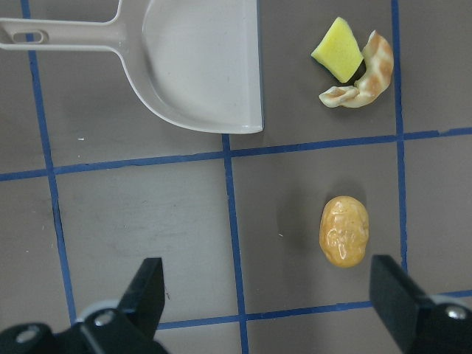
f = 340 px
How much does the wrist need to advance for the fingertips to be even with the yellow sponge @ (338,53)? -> ~30.8 cm
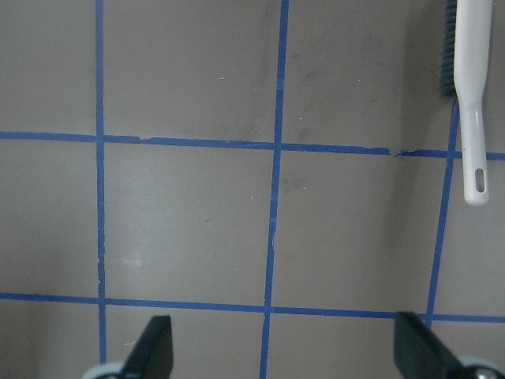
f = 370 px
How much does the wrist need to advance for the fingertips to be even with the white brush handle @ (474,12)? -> ~28.7 cm
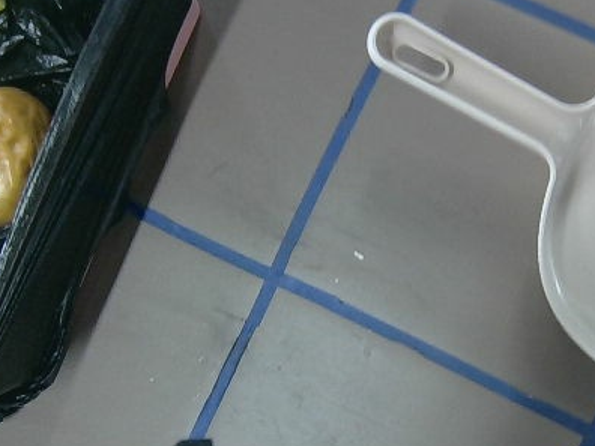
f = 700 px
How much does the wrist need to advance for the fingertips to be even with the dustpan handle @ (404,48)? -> ~30.9 cm
